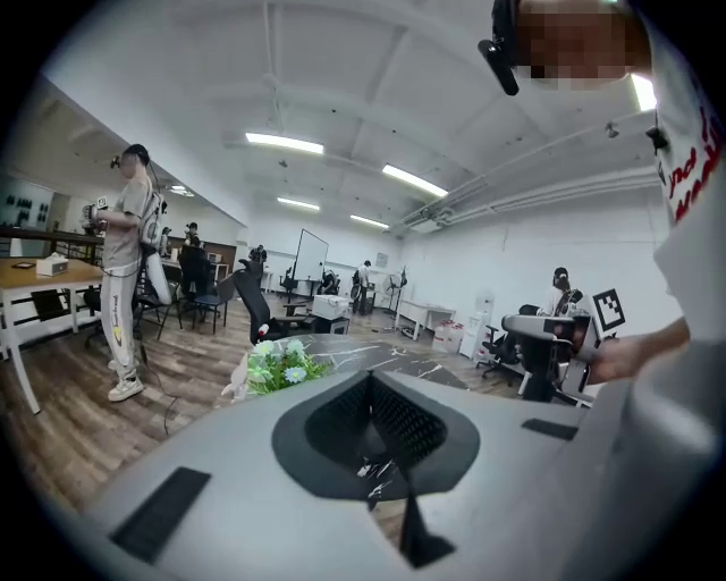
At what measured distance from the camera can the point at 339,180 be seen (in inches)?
156.38

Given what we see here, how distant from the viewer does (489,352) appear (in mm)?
2124

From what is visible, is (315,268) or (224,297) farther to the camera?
(315,268)

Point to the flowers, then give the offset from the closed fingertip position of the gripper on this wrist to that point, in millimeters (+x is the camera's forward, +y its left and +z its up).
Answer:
(279, 365), offset (142, 152, -76)

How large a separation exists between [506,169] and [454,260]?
226.9 cm

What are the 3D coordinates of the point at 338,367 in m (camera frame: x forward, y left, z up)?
(0.578, 0.100, -0.284)

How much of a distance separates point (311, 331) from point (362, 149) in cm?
345.9

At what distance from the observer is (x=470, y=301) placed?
3272 millimetres

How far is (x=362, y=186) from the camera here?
13.428ft

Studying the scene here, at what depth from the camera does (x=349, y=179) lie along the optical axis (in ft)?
12.664

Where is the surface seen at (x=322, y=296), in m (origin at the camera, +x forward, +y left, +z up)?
(2.105, 0.549, -0.105)

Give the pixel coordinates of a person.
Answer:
(125, 262)

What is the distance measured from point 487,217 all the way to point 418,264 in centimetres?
244.8

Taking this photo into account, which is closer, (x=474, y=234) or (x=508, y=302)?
(x=508, y=302)

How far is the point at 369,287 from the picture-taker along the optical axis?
533.0 centimetres

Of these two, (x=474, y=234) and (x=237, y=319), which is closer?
(x=237, y=319)

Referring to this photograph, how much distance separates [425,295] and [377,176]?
3.299m

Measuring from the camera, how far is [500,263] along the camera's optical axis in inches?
107.74

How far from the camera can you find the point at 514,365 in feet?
7.065
